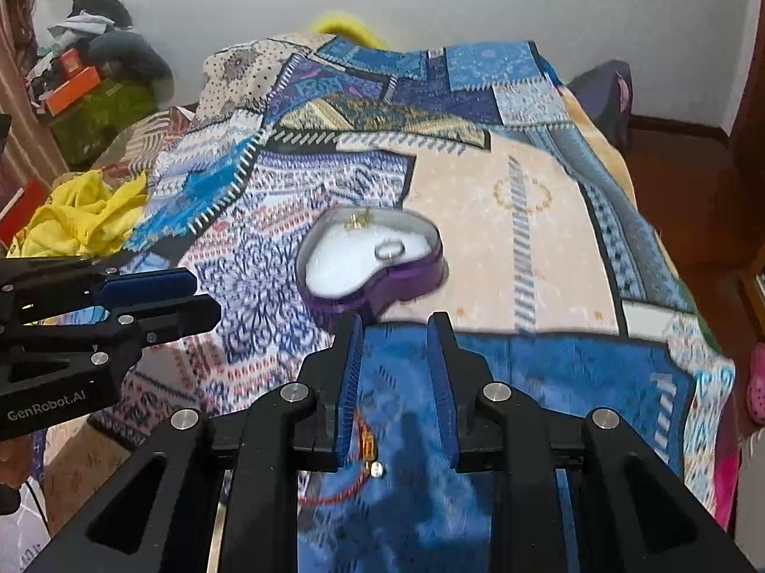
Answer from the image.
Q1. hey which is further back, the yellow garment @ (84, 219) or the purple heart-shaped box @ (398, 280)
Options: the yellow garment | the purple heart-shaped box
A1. the yellow garment

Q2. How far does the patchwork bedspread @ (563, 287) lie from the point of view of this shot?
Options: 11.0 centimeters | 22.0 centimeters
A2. 22.0 centimeters

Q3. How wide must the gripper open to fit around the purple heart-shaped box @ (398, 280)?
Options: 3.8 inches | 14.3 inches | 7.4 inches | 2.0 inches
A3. 3.8 inches

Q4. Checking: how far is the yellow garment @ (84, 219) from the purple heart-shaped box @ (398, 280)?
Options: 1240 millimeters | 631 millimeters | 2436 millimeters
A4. 631 millimeters

